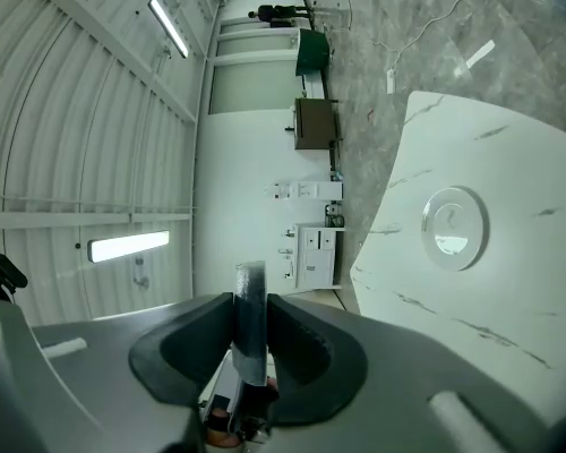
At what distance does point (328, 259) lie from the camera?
9.353 ft

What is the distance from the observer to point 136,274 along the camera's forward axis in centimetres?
185.3

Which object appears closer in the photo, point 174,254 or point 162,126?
point 162,126

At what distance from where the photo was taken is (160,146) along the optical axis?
2174 mm

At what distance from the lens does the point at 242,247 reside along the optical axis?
328.0 centimetres

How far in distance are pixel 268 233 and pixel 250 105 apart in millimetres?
2855

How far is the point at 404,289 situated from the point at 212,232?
3333 mm

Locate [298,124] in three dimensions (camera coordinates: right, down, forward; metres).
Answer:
(0.309, -1.759, 2.686)

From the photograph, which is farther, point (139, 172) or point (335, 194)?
point (335, 194)

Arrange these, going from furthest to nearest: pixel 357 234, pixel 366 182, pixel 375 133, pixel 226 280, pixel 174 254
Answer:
pixel 226 280 > pixel 174 254 > pixel 357 234 > pixel 366 182 > pixel 375 133

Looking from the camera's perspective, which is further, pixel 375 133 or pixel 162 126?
pixel 162 126

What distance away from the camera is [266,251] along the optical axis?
10.783ft

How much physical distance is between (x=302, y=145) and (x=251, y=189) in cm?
128.1

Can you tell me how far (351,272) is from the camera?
77.5 centimetres

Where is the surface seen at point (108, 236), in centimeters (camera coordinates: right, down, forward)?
(-197.8, 15.4, 136.0)

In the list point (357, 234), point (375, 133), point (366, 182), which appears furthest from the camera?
point (357, 234)

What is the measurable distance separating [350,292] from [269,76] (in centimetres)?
476.1

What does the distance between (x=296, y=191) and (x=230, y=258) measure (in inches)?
71.80

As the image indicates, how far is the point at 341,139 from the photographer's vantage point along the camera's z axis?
2.74 metres

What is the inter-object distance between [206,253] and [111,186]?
2.22m

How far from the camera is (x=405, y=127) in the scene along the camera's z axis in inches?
15.32

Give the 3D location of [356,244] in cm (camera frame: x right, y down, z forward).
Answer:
(104.5, 25.6, 241.5)

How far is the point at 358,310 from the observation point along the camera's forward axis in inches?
85.93
